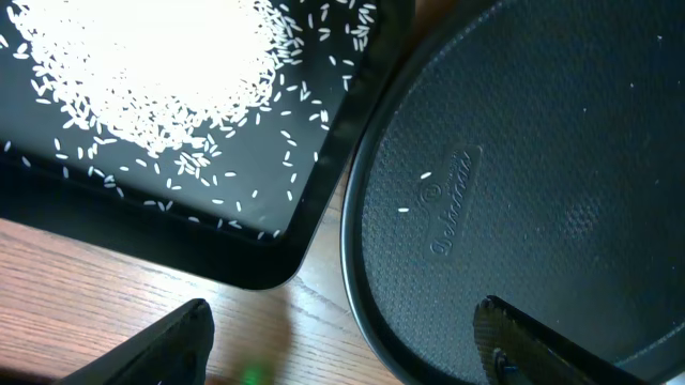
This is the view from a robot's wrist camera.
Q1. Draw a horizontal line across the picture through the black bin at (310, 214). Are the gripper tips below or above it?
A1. below

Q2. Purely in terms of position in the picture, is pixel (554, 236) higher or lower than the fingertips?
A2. higher

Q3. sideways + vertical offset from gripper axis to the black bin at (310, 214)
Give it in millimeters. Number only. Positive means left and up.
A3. [20, -33]

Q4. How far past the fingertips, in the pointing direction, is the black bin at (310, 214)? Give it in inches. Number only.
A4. 4.5

